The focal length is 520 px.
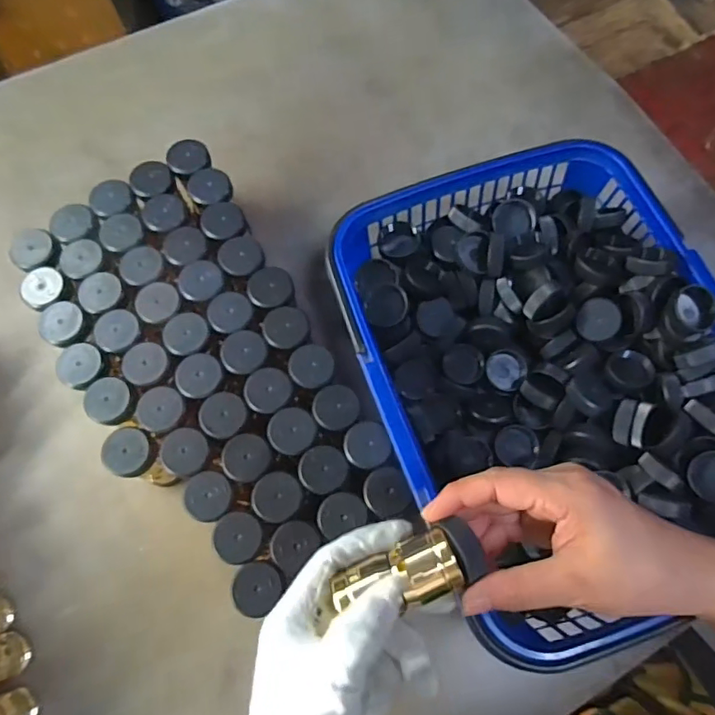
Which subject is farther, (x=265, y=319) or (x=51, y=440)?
(x=51, y=440)

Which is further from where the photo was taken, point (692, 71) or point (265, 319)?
point (692, 71)

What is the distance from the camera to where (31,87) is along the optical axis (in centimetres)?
56.3

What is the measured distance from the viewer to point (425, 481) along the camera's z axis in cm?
33.1

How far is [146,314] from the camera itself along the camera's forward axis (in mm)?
407

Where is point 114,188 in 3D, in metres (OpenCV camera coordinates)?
(-0.195, -0.136, 0.443)

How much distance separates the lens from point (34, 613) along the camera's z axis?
405mm

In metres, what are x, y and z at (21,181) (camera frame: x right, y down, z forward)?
(-0.319, -0.167, 0.532)

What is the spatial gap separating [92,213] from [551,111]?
44.6 cm

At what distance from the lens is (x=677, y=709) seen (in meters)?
0.37

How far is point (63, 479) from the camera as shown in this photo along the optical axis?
1.447ft

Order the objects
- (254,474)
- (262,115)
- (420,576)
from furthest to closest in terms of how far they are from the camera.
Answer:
1. (262,115)
2. (254,474)
3. (420,576)

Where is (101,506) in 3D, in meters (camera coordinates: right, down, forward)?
(-0.205, 0.121, 0.431)

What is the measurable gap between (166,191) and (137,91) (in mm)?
175

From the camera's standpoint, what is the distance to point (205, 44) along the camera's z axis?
0.56 m

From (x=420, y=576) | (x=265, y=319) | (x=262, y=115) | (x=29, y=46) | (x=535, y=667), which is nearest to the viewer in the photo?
(x=420, y=576)

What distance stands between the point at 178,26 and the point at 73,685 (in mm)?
611

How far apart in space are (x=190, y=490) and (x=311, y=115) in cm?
39.0

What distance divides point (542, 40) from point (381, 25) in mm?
180

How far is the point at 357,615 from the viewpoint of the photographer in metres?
0.22

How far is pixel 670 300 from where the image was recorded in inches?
14.32

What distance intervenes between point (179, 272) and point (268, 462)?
6.57 inches
